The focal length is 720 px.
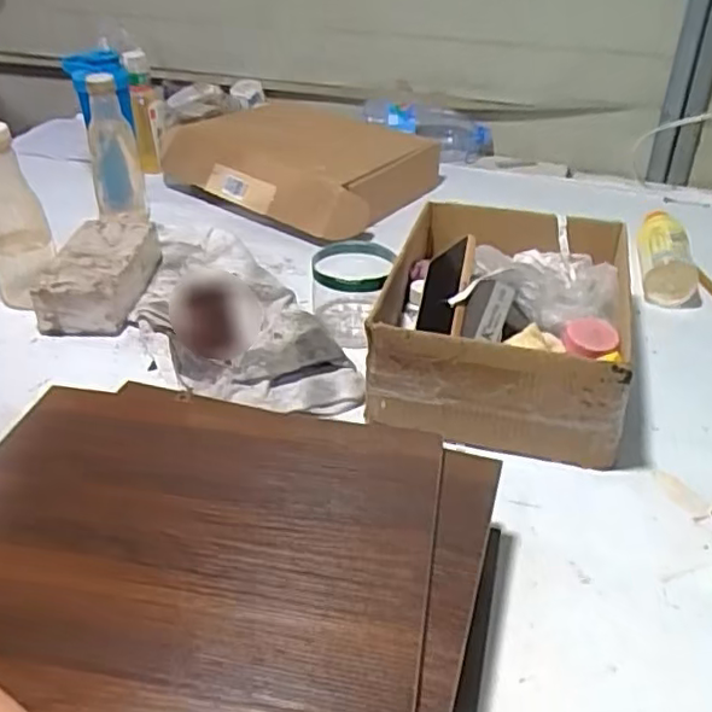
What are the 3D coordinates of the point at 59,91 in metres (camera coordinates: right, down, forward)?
(-0.892, -0.797, 2.175)

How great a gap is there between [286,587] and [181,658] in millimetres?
77

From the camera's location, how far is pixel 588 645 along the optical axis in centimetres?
54.3

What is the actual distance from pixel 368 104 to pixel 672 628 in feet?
3.993

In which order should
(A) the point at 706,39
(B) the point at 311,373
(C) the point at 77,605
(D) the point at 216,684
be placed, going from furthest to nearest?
1. (A) the point at 706,39
2. (B) the point at 311,373
3. (C) the point at 77,605
4. (D) the point at 216,684

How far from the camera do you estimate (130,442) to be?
1.923 ft

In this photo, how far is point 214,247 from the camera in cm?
110.9

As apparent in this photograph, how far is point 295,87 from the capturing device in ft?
5.619

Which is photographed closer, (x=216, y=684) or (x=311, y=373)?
(x=216, y=684)

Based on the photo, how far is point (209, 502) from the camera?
0.527 metres

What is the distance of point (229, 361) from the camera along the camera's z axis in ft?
2.751

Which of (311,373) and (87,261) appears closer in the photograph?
(311,373)

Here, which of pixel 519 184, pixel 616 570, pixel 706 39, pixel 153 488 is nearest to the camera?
pixel 153 488

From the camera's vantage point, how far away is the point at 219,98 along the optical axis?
5.765ft

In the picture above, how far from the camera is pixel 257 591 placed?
457 mm

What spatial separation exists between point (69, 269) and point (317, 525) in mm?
590

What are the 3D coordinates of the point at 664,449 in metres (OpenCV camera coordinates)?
(0.321, 0.097, 0.752)

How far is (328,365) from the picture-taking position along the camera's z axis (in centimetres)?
80.5

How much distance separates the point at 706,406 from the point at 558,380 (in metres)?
0.245

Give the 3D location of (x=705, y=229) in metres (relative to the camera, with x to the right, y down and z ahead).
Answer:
(0.569, -0.206, 1.178)

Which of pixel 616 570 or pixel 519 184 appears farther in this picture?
pixel 519 184

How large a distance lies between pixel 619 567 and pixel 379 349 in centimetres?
28.6

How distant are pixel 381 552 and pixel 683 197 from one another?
1040 mm
